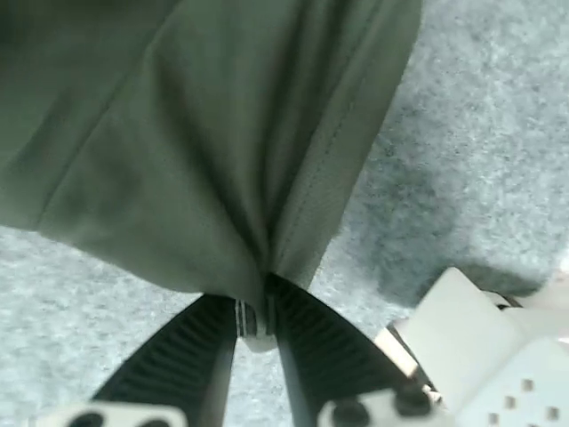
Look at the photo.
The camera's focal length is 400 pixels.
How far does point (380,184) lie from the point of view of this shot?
178 millimeters
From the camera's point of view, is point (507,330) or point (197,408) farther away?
point (507,330)
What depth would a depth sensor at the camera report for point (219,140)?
148 millimeters
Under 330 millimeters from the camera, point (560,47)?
yes
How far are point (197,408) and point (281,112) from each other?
104 millimeters
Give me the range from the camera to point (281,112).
149 millimeters
